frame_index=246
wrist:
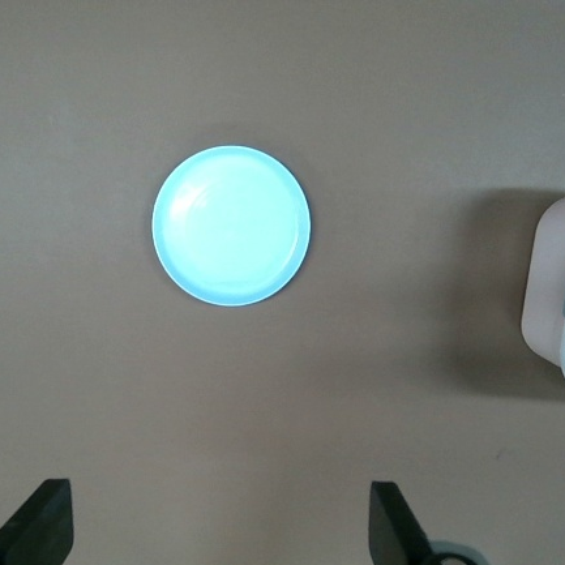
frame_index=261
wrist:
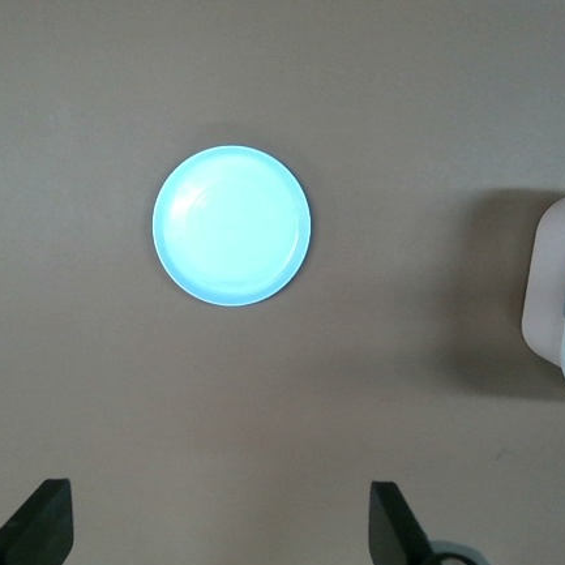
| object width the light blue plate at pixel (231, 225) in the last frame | 19 cm. |
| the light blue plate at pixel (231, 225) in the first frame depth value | 61 cm. |
